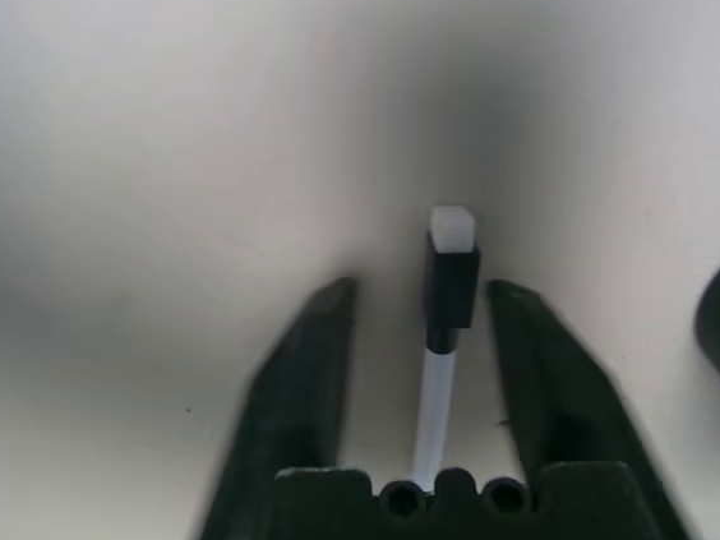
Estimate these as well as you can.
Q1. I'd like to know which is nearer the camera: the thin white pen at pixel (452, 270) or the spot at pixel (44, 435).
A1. The thin white pen at pixel (452, 270).

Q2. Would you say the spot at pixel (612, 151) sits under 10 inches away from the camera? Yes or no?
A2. Yes.

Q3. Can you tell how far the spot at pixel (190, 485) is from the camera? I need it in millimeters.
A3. Approx. 187 millimeters.

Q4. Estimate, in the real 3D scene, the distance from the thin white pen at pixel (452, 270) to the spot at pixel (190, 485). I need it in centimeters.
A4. Approx. 13.2 centimeters.

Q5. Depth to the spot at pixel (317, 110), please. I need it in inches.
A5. Approx. 4.4 inches.

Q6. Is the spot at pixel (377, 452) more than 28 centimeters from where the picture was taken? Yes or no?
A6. No.

